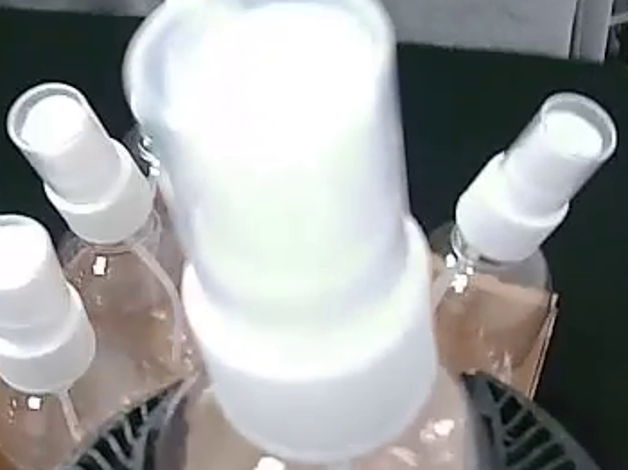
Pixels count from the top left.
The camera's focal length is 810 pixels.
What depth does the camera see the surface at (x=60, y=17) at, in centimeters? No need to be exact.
42 cm, roughly.
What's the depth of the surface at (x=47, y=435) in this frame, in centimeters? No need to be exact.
About 20 cm from the camera.
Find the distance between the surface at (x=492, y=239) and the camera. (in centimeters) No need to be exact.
21 cm.
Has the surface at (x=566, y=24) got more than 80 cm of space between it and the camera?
No
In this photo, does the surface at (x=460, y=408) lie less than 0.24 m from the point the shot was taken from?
Yes
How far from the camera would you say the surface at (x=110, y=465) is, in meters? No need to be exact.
Roughly 0.11 m from the viewpoint.
